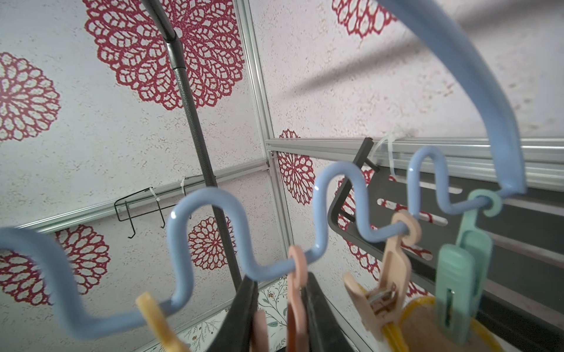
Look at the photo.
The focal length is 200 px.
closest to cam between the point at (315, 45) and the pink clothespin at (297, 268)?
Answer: The pink clothespin at (297, 268).
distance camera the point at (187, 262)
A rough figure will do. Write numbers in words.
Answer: Eight centimetres.
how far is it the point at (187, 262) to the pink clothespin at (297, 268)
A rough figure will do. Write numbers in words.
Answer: Five centimetres.
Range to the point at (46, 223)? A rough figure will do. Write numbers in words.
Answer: Forty-six centimetres.
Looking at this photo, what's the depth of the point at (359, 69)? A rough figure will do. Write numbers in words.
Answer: Twenty-nine centimetres.
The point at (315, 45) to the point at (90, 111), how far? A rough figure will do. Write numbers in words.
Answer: Fifty-four centimetres.
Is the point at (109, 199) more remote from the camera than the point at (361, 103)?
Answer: Yep.
